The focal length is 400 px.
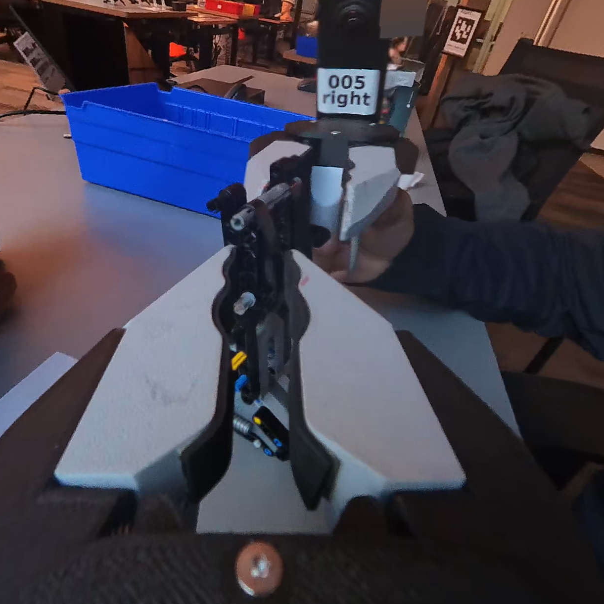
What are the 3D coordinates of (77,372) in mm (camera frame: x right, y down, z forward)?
(-47, 14, 79)

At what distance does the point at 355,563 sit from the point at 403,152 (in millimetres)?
216

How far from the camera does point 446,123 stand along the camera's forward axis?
45.71 inches

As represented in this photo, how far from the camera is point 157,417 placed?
0.072 meters

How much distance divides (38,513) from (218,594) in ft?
0.100

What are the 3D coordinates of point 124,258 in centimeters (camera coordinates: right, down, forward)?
(-17.8, -4.3, 37.7)

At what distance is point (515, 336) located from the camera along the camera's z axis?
5.880 ft

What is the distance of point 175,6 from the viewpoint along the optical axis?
10.330 feet

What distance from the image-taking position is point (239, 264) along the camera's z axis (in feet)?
0.427

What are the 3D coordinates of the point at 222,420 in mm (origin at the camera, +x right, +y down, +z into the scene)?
(-15, 22, 73)

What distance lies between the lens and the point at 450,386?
8.4cm

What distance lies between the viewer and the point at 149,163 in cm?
45.3

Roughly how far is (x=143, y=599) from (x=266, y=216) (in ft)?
0.362

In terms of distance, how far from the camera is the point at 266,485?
0.231m

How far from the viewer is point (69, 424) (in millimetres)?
69

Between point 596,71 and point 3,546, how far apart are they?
1405mm
